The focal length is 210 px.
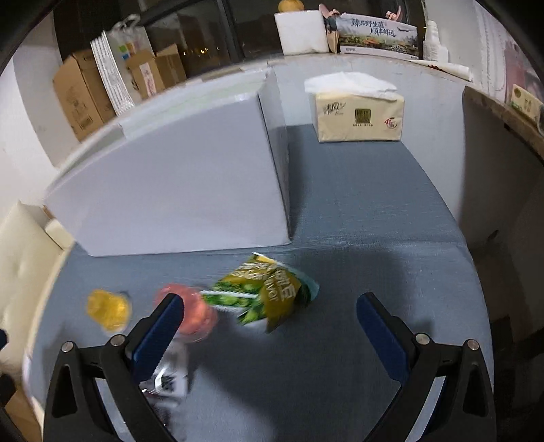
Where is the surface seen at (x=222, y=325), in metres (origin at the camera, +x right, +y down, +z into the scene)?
(-0.032, 0.064, 0.137)

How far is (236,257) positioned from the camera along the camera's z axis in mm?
174

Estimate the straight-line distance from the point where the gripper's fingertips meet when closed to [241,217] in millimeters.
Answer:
56

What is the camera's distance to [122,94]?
52.4 cm

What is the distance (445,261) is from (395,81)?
0.38m

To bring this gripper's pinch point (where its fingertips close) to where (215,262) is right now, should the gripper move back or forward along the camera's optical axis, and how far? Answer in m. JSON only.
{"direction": "forward", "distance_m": 0.046}

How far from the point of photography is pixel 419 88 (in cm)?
27.2

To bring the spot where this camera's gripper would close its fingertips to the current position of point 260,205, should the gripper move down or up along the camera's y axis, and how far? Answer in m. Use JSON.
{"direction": "up", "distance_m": 0.056}

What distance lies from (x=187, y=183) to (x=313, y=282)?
10.6cm

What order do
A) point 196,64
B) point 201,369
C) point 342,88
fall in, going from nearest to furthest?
point 201,369 < point 342,88 < point 196,64

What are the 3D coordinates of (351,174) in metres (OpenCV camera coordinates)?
(0.094, -0.069, 0.218)

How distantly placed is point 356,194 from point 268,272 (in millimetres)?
132

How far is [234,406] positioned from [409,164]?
0.31 metres

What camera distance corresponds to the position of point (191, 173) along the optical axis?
11.9cm

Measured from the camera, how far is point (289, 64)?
29.5cm

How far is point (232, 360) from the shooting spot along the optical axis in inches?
4.70

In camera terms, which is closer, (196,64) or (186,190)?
(186,190)

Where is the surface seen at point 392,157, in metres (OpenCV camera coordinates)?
(0.166, -0.104, 0.231)

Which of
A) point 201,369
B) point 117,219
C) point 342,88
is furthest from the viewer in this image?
point 342,88

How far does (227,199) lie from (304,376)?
123 mm

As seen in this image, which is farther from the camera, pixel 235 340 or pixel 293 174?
pixel 293 174

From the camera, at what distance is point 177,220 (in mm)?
153

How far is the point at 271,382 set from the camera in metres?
0.11

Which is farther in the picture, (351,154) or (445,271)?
(351,154)

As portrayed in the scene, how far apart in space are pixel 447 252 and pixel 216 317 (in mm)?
198

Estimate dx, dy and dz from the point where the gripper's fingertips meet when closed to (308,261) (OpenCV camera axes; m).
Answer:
(0.030, -0.016, 0.029)

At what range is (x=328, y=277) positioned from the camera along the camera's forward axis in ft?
0.48
